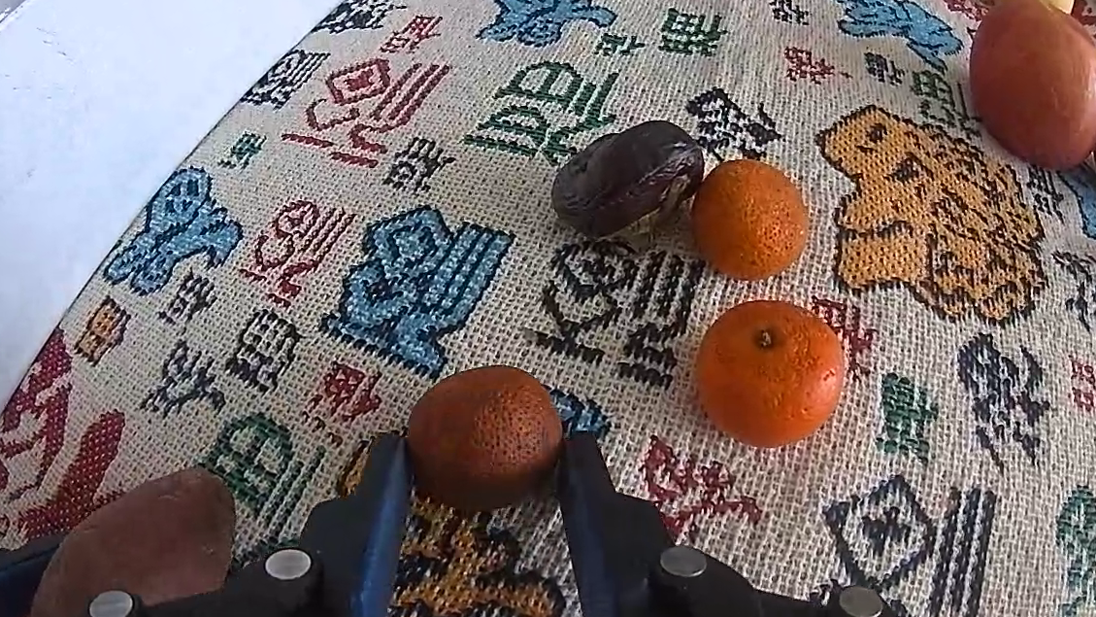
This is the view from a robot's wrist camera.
### How wide do my fingers need to spread to hold the dark wrinkled fruit located at (629, 179), in centimeters?
2.5

